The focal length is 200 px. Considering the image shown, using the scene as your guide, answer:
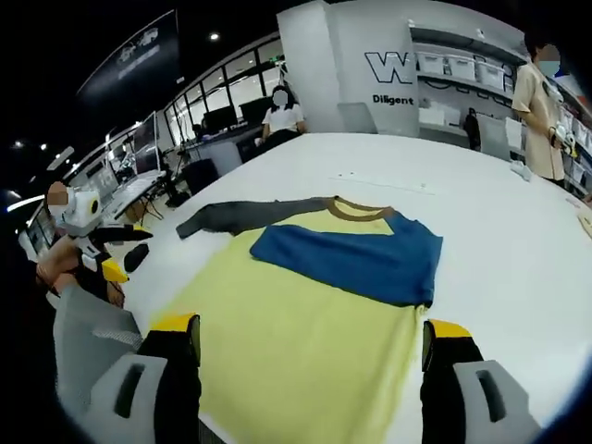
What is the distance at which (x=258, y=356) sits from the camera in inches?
7.40

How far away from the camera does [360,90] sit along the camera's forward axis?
1.969 m

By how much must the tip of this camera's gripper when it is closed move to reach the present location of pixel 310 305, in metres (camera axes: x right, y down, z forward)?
(-0.007, 0.038, 0.107)

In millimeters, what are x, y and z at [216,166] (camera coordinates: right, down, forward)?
(-1153, -848, 2216)

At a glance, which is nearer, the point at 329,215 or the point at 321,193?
the point at 329,215

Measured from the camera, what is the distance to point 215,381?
16.1 centimetres

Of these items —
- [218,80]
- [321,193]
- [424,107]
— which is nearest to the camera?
[321,193]

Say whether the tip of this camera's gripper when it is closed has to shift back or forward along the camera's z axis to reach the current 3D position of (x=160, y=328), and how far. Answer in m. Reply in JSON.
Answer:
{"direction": "back", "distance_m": 0.058}

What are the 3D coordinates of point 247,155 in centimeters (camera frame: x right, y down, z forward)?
(-68.9, -88.5, 207.2)

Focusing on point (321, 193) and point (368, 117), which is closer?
point (321, 193)

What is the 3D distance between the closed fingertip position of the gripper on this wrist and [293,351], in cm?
10.3

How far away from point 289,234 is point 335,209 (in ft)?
0.357

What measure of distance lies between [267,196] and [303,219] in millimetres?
164

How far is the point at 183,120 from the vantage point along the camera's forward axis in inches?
164.39

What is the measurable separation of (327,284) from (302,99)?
8.463 feet

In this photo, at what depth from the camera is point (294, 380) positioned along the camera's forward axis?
0.161 m

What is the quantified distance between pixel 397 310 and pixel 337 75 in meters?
2.571

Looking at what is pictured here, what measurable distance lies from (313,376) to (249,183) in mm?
561

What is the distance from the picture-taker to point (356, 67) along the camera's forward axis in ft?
5.835

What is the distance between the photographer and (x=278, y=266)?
0.296 meters

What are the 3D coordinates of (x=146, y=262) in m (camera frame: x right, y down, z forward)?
(-0.403, 0.076, 0.366)

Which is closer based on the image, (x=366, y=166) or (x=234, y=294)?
(x=234, y=294)

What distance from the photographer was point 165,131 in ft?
14.176

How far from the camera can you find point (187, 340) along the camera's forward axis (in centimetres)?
6.7

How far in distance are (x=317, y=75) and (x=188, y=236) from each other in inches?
96.89

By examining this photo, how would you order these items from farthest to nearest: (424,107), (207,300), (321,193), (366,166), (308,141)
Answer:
(424,107), (308,141), (366,166), (321,193), (207,300)

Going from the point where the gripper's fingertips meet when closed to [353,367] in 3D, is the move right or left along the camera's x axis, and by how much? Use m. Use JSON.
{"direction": "right", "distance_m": 0.037}
